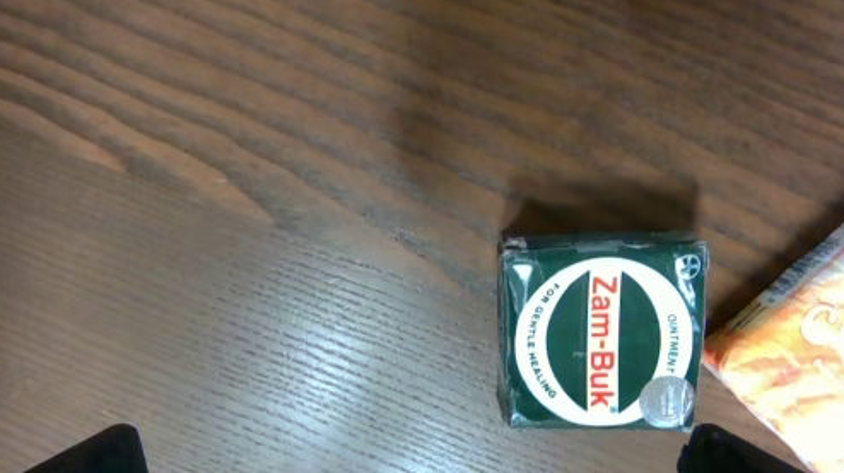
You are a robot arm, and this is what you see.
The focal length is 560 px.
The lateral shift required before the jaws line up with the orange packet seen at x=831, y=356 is 12.9cm to the right.
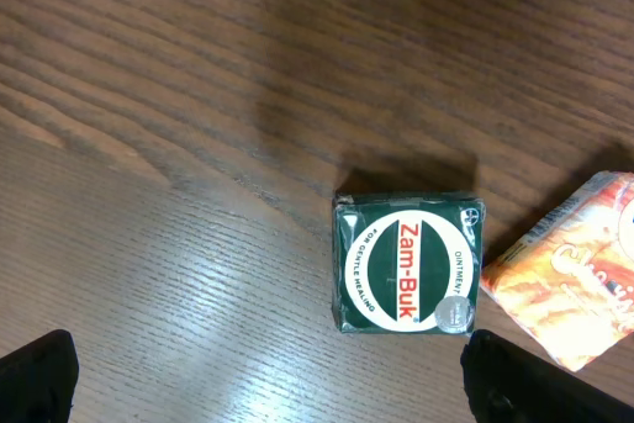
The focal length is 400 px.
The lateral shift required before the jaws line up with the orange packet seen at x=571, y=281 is 12.9cm to the right.
